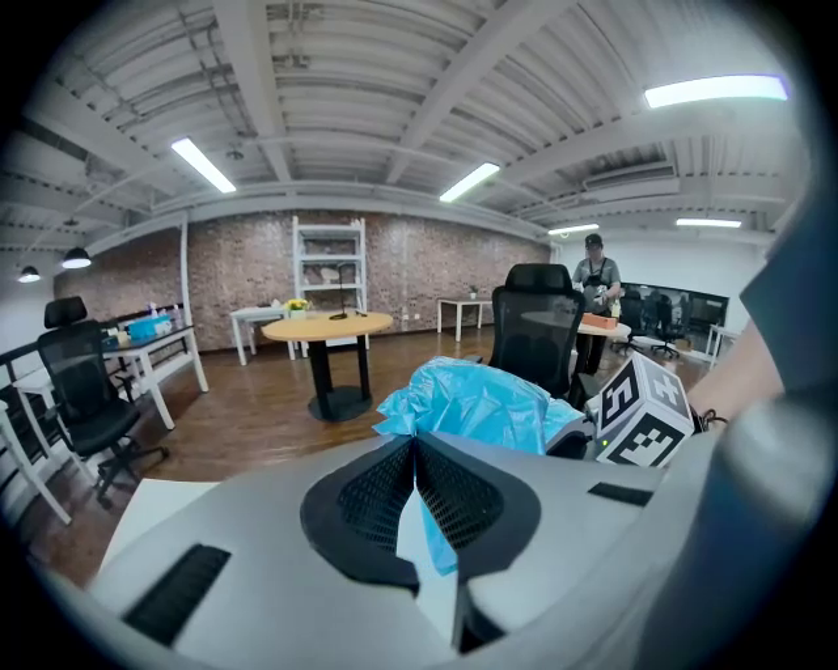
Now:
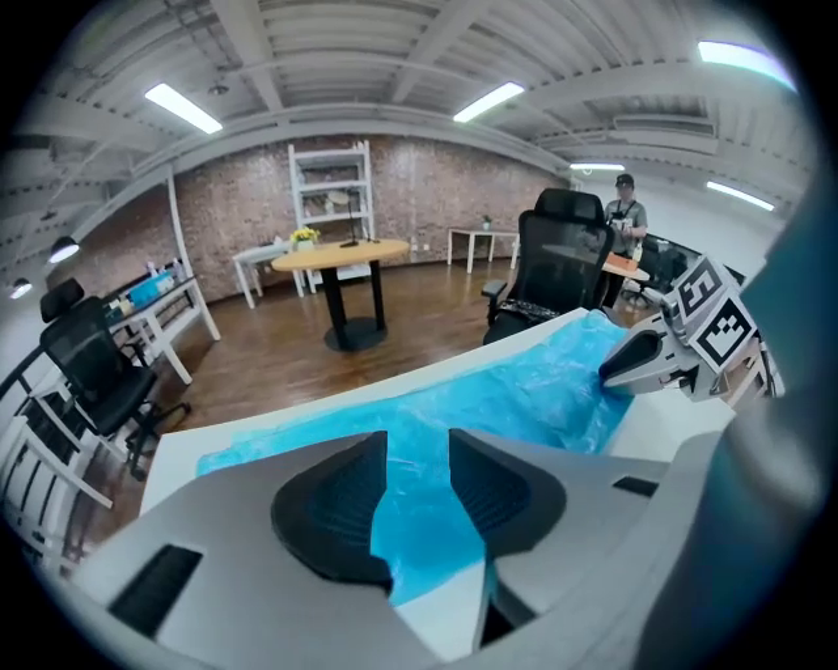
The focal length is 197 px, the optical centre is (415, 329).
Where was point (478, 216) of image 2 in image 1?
[465, 286]
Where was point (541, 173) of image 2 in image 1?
[522, 242]
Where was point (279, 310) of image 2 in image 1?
[269, 371]
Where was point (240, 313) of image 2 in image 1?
[231, 368]
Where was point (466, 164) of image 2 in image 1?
[453, 239]
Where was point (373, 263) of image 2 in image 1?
[360, 338]
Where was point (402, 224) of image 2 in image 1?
[394, 295]
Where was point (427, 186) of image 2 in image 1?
[417, 260]
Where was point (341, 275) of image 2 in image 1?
[331, 343]
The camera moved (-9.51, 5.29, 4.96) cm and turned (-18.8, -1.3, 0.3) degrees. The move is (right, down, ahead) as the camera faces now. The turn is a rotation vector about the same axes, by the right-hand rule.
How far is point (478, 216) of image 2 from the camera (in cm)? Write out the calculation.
In image 1: (465, 286)
Lens distortion: too large to triangulate
Estimated depth ~ 371.2 cm
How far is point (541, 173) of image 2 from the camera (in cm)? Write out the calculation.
In image 1: (522, 242)
Lens distortion: too large to triangulate
Estimated depth ~ 362.3 cm
